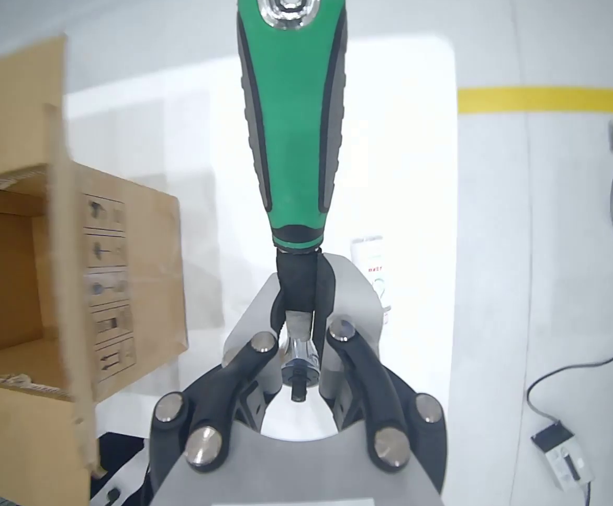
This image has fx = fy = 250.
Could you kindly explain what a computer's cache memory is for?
Cache memory keeps frequently used data close to the processor so it can be reached more quickly.

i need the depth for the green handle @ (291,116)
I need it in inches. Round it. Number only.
3

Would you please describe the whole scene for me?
A robotic gripper with grey and black fingers is holding a tool with a green and black grip above a white surface. An open cardboard box with printed symbols sits on the left, and a small white packet lies on the surface. On the right, there is a yellow stripe on the pale floor and a small device with a black cable.

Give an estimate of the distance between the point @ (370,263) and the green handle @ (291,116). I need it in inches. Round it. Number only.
10

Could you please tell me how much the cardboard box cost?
Sorry, the photo can't show its price.

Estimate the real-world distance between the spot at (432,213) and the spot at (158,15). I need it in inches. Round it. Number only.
61

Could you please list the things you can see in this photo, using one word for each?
Gripper, tool, box, table, packet, tape, cable, floor

